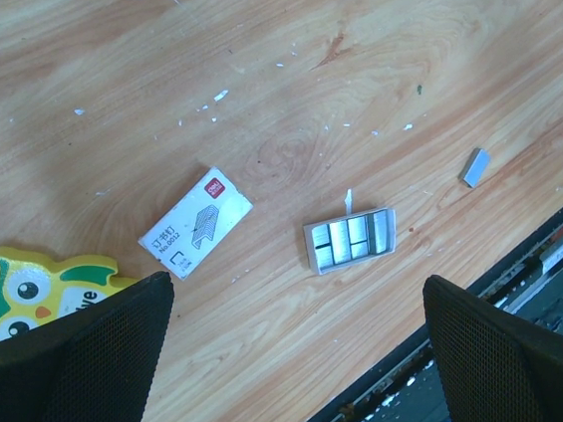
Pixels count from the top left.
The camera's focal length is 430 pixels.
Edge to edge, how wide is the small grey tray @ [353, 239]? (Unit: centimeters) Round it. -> About 3 cm, judging by the image.
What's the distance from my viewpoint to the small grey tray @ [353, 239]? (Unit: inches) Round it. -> Somewhere near 11 in.
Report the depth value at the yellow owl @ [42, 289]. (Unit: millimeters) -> About 196 mm.
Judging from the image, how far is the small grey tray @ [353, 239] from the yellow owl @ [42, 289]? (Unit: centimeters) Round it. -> I get 17 cm.
